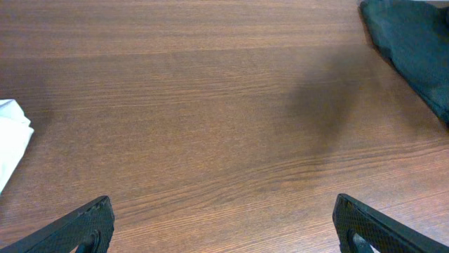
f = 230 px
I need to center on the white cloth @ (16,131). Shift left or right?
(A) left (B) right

A

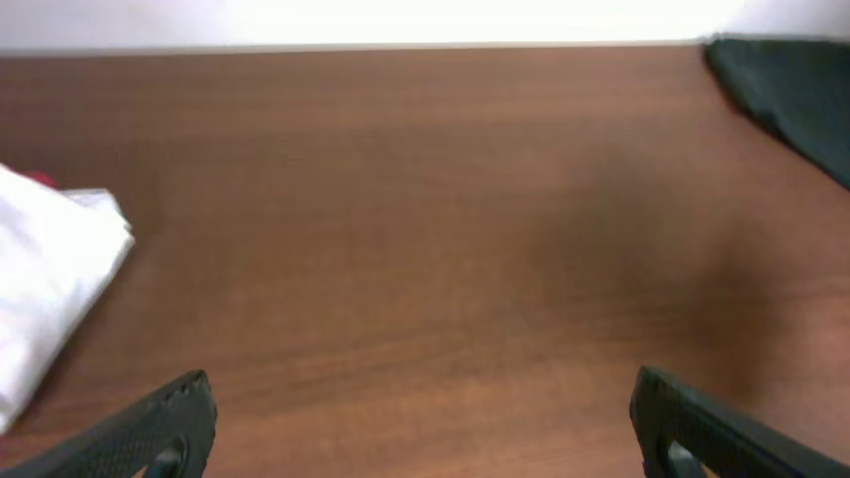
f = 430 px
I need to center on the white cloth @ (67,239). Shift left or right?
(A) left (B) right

A

